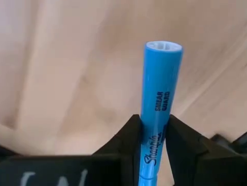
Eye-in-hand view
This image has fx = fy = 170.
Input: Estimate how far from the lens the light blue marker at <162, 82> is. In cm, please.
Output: ~7.7 centimeters
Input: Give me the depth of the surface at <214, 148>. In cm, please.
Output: ~6.1 centimeters
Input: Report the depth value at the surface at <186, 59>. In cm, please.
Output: ~12.1 centimeters
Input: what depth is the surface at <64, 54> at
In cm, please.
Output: ~14.2 centimeters
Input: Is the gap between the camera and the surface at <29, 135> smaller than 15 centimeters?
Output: no
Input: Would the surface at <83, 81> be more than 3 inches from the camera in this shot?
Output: yes
